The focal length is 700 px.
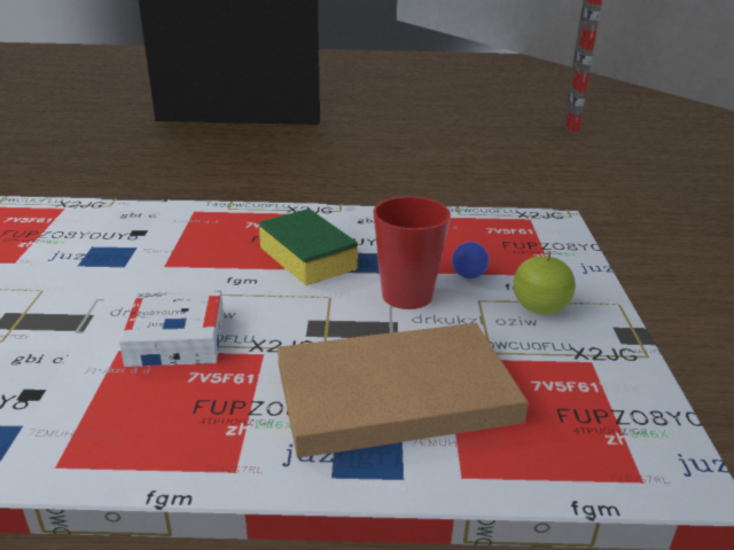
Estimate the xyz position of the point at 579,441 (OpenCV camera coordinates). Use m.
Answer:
(0.166, 0.131, 0.544)

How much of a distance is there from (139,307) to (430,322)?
0.909 feet

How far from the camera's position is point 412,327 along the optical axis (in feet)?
2.217

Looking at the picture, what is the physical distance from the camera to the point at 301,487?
1.636 ft

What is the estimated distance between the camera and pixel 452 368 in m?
0.583

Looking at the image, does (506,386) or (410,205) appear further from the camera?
(410,205)

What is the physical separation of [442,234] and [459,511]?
0.272 meters

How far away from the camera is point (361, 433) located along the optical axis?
524 millimetres

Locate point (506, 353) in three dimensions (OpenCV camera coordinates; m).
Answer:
(0.129, 0.072, 0.641)

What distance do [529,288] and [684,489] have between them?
0.233m

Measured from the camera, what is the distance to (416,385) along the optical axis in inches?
22.17

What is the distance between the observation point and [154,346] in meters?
0.605

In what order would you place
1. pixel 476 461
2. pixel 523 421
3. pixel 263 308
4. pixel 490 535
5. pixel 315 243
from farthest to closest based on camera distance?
pixel 315 243, pixel 263 308, pixel 523 421, pixel 476 461, pixel 490 535

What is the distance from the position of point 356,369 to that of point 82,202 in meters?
0.522

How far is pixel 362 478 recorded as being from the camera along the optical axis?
0.507 m

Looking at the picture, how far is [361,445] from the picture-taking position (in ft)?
1.740

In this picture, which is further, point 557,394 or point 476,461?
point 557,394
